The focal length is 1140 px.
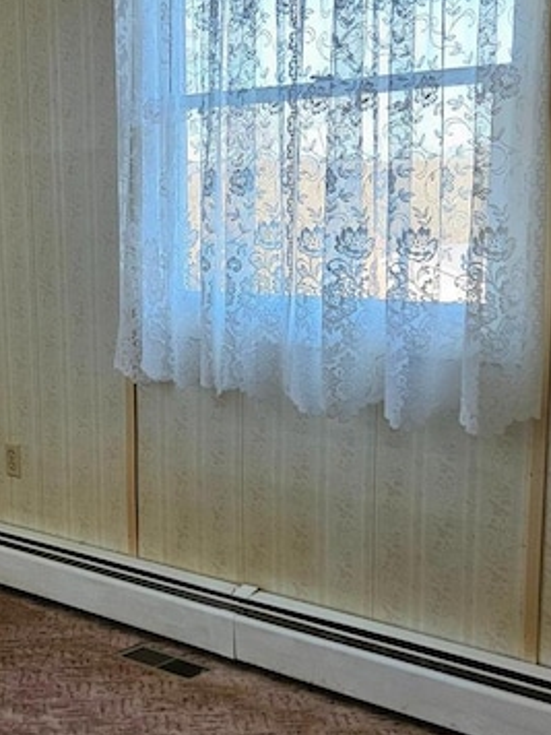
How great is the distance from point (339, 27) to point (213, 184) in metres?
0.53

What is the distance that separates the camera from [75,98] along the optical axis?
348 cm

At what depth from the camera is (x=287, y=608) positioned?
3.17 metres

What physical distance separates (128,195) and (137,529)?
1.05 meters

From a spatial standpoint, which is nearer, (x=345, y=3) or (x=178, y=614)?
(x=345, y=3)

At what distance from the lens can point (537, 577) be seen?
9.22 feet

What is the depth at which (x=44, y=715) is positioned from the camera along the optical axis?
292cm

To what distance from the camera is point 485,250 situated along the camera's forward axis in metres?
2.65

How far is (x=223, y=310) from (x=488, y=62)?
934 millimetres

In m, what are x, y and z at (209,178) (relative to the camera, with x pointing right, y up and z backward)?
(-0.18, 0.50, -3.05)

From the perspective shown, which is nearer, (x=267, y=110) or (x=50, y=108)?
(x=267, y=110)

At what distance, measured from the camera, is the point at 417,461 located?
9.70ft

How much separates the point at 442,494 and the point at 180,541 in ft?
3.02

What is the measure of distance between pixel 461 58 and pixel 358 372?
30.5 inches

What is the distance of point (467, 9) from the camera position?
104 inches

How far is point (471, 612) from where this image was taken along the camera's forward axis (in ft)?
9.60

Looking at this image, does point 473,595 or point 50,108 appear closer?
point 473,595

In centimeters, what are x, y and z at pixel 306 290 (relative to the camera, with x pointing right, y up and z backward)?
(7, 20, -294)

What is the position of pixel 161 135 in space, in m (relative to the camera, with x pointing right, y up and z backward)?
(-0.32, 0.64, -3.16)

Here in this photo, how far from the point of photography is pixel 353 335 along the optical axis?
2.88 metres

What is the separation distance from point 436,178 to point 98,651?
169 cm
